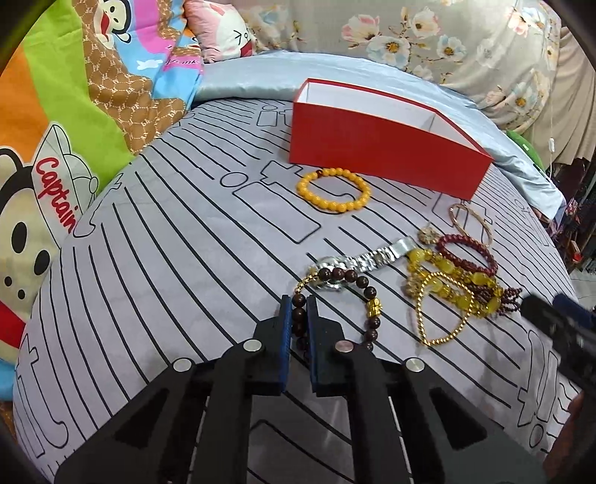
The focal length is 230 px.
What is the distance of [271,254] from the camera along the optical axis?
0.495ft

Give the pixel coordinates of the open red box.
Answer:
(380, 149)

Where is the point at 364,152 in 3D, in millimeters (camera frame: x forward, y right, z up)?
(205, 65, 87)

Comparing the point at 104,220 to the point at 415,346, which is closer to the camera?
the point at 415,346

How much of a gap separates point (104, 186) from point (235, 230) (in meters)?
0.190

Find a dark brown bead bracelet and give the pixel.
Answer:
(350, 277)

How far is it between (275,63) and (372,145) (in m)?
0.622

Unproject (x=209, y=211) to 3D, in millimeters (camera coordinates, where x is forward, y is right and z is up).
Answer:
(170, -70, 24)

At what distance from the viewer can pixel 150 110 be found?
312 mm

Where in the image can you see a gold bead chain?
[443,309]

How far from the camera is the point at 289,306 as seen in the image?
11.0 centimetres

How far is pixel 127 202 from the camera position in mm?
169

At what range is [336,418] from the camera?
0.290 ft

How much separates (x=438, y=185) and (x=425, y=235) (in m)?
0.088

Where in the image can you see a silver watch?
(376, 259)

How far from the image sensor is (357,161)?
21.4 cm

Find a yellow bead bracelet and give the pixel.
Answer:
(333, 190)

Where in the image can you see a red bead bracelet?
[466, 253]

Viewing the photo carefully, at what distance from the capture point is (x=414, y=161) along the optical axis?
0.659ft

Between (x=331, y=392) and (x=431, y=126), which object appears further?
(x=431, y=126)

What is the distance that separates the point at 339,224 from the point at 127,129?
0.362 metres

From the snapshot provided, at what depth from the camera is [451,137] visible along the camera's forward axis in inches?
10.19
